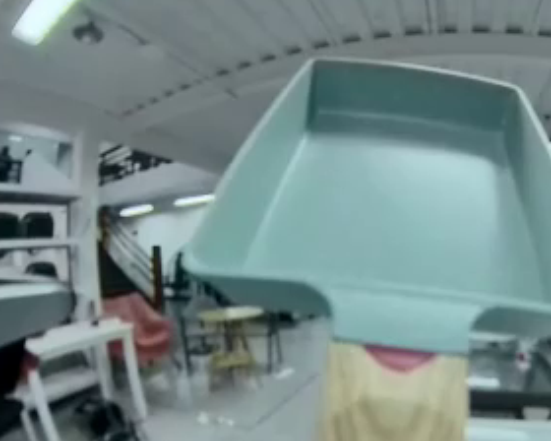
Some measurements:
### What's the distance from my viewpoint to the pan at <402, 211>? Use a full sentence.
From the viewpoint of this photo, the pan at <402, 211> is 14 centimeters away.

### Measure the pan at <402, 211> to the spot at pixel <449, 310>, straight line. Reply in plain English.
Straight-line distance, the pan at <402, 211> to the spot at pixel <449, 310>: 7 centimeters.

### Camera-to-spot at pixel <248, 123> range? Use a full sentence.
The estimated depth of the spot at pixel <248, 123> from the camera is 399 centimeters.

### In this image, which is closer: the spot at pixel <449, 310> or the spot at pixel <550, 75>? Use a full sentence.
Between the spot at pixel <449, 310> and the spot at pixel <550, 75>, the one that comes first in depth is the spot at pixel <449, 310>.

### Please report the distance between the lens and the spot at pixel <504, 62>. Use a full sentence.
The depth of the spot at pixel <504, 62> is 172 centimeters.

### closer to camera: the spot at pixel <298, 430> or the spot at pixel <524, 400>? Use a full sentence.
Between the spot at pixel <524, 400> and the spot at pixel <298, 430>, the nearer to the camera turns out to be the spot at pixel <524, 400>.

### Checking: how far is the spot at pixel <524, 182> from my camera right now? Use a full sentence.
The spot at pixel <524, 182> appears at a camera distance of 12 centimeters.

